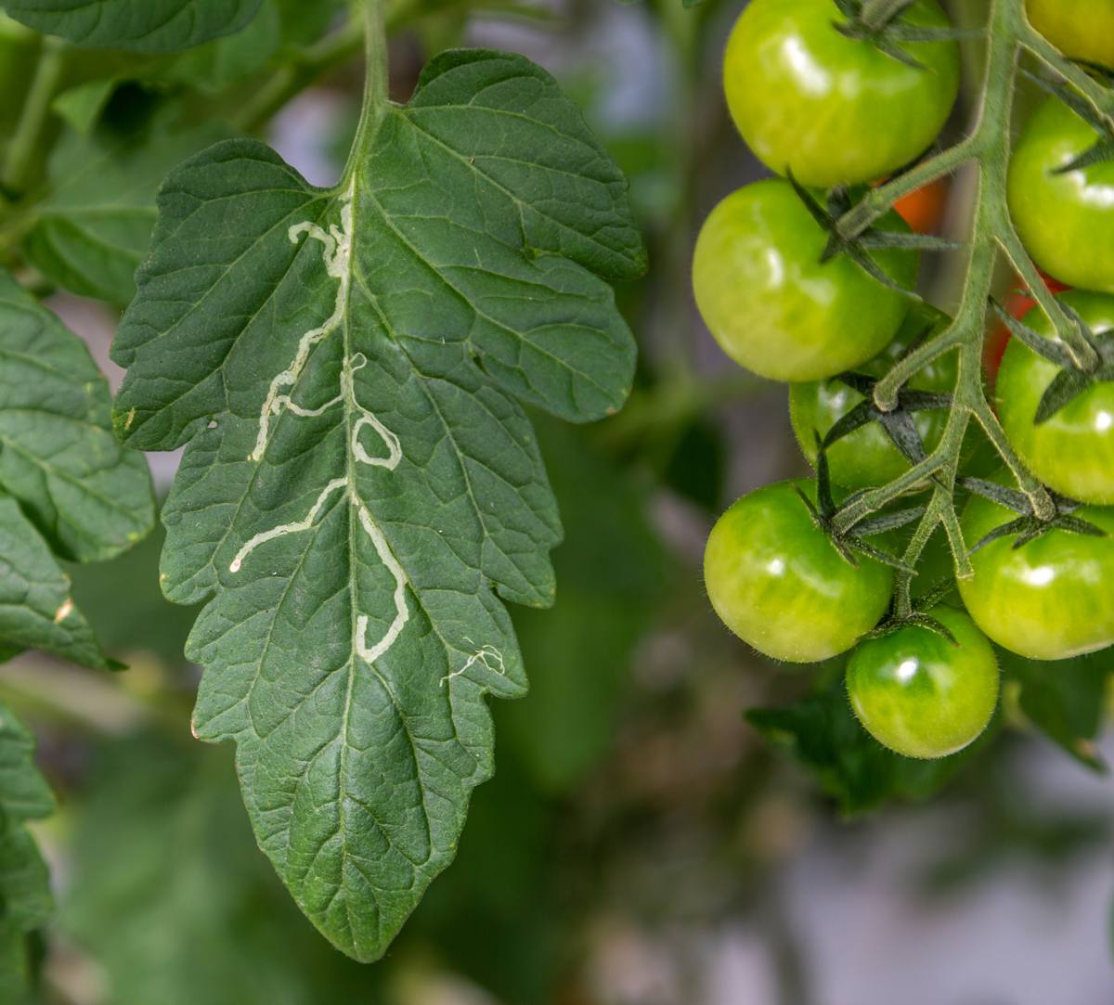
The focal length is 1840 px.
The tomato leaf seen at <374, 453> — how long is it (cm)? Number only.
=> 13.4
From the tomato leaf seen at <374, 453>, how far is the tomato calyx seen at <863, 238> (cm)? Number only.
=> 8.2
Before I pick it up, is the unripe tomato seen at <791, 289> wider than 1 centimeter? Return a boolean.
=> True
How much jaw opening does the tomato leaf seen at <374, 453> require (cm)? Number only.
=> 6.5
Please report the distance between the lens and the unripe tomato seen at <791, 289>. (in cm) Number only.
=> 24.8
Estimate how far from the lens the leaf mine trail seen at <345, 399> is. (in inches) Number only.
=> 11.2
